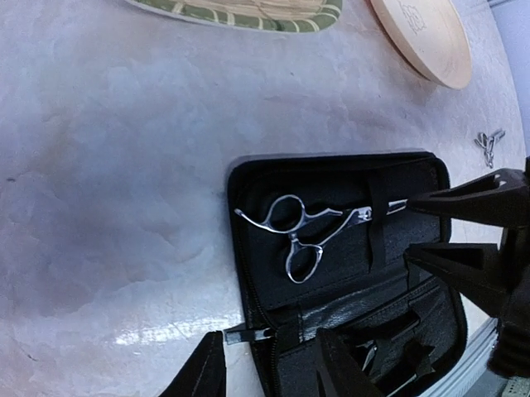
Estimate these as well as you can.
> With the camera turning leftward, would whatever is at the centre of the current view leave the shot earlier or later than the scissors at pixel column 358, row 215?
Later
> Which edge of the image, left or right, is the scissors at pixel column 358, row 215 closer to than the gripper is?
Right
